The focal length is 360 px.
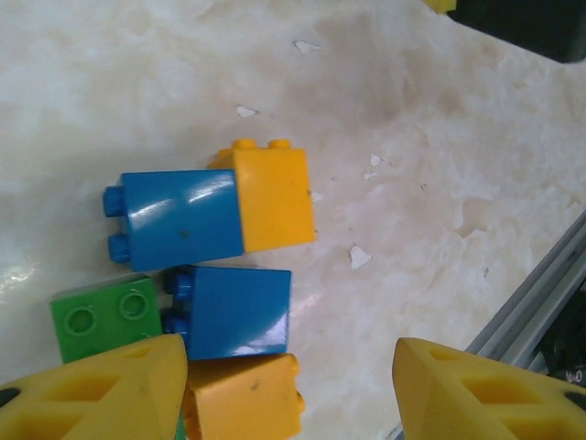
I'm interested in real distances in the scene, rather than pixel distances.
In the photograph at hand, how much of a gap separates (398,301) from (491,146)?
145 mm

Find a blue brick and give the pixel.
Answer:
(179, 220)

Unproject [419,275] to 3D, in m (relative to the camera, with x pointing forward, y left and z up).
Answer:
(0.223, -0.082, -0.032)

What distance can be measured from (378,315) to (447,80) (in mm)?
166

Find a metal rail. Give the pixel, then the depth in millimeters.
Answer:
(536, 293), 289 millimeters

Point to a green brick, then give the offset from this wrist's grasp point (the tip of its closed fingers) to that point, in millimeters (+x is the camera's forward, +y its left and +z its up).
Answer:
(96, 321), offset (22, 63, 2)

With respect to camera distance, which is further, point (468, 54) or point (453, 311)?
point (468, 54)

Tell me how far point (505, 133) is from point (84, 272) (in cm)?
29.8

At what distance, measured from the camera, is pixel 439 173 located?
0.774ft

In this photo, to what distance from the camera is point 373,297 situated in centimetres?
20.3

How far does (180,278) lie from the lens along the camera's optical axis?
0.408 ft

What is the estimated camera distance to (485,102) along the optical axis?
26.6 centimetres

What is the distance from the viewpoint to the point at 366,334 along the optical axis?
200 millimetres

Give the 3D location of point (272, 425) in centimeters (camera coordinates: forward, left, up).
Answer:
(13.6, 0.6, -7.7)

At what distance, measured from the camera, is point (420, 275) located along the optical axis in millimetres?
223

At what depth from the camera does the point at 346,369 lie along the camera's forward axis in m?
0.192

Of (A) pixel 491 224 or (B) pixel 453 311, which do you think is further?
(A) pixel 491 224

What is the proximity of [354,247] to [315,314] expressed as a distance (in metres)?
0.043

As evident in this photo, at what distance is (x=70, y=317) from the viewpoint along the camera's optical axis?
4.42 inches

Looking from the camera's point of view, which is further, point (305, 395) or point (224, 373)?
point (305, 395)
